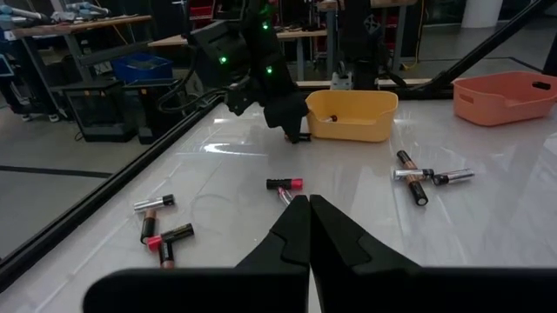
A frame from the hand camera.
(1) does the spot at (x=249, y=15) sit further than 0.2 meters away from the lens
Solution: yes
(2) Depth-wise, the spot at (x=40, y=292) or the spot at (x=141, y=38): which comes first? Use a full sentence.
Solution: Weighing the spot at (x=40, y=292) against the spot at (x=141, y=38) for camera distance, the nearer is the spot at (x=40, y=292).
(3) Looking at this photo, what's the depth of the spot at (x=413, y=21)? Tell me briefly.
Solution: The spot at (x=413, y=21) is at a depth of 3.43 meters.
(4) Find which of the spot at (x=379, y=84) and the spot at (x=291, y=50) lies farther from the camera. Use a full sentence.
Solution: Seen from the camera, of the spot at (x=379, y=84) and the spot at (x=291, y=50) the further one is the spot at (x=291, y=50).
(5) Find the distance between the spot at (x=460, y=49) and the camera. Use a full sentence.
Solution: The z-distance from the camera to the spot at (x=460, y=49) is 4.08 meters.
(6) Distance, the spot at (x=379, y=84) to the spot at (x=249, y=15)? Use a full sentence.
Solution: From the spot at (x=379, y=84) to the spot at (x=249, y=15) it is 0.42 meters.
